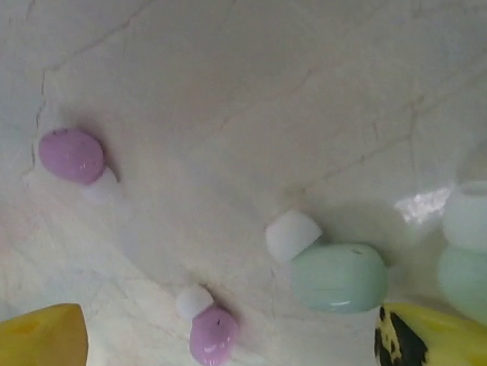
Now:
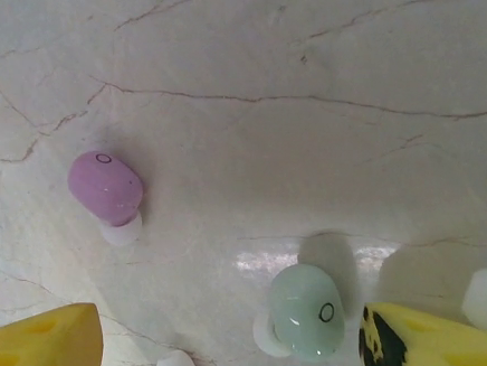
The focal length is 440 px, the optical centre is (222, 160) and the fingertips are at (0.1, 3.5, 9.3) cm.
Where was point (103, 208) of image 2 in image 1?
[72, 173]
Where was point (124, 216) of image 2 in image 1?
[92, 174]
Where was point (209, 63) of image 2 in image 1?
[87, 10]
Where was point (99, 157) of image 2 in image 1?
[56, 131]
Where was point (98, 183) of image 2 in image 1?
[62, 152]
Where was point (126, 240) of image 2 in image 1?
[109, 197]
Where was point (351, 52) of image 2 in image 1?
out of view
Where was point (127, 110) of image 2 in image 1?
[64, 83]
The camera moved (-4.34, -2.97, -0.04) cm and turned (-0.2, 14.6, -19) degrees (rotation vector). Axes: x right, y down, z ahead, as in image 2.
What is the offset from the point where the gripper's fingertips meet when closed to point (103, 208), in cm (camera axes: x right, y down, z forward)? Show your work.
In image 1: (72, 173)
Lens distortion: small
With the camera's turn undone = (72, 173) rotated by (0.2, -14.6, 19) degrees = (-61, 97)
Disparity in x = -61 - 103 = -164 px
Pixels from centre = -61 - 222 = -283 px
Depth = (focal length * move right - pixels from centre * move ahead) / disparity = (440 * (-4.34) - (-283) * (-0.04)) / (-164) = (-1909.6 - 11.32) / (-164) = -1920.92 / (-164) = 11.7 cm
Right of the camera = (x - centre x) * depth / focal length = (103 - 222) * 11.7 / 440 = -3.2 cm
Down from the camera = (y - centre y) * depth / focal length = (208 - 160) * 11.7 / 440 = 1.3 cm
From the fingertips = (right, down, depth) - fingertips = (-3.2, 1.3, 11.7) - (0.1, 3.5, 9.3) = (-3.3, -2.2, 2.4) cm
Between the fingers? no
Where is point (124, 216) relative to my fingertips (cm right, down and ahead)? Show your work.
In image 1: (92, 174)
Lens distortion: small
With the camera's turn undone = (92, 174) rotated by (0.2, -14.6, 19) degrees = (-38, 106)
Disparity in x = -38 - 124 = -162 px
Pixels from centre = -38 - 222 = -260 px
Depth = (focal length * move right - pixels from centre * move ahead) / disparity = (440 * (-4.34) - (-260) * (-0.04)) / (-162) = (-1909.6 - 10.4) / (-162) = -1920 / (-162) = 11.9 cm
Right of the camera = (x - centre x) * depth / focal length = (124 - 222) * 11.9 / 440 = -2.7 cm
Down from the camera = (y - centre y) * depth / focal length = (216 - 160) * 11.9 / 440 = 1.5 cm
From the fingertips = (right, down, depth) - fingertips = (-2.7, 1.5, 11.9) - (0.1, 3.5, 9.3) = (-2.8, -2.0, 2.6) cm
Between the fingers? no
